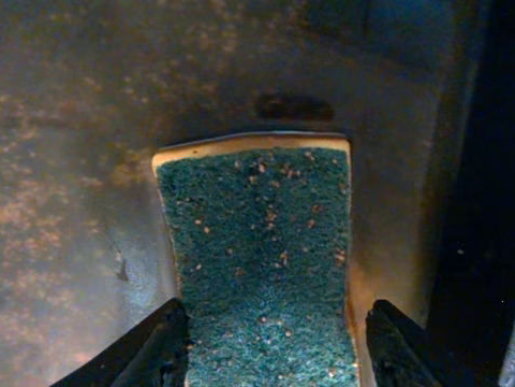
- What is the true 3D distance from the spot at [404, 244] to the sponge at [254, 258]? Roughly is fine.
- ~6 cm
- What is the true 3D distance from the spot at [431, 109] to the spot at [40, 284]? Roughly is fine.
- ~14 cm
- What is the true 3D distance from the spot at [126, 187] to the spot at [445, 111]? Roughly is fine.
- ~10 cm
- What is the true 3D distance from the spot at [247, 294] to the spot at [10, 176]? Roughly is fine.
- ~9 cm
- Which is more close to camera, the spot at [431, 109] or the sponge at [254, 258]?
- The sponge at [254, 258]
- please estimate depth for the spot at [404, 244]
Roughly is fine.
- ~11 cm
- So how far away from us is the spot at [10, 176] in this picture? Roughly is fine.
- ~12 cm
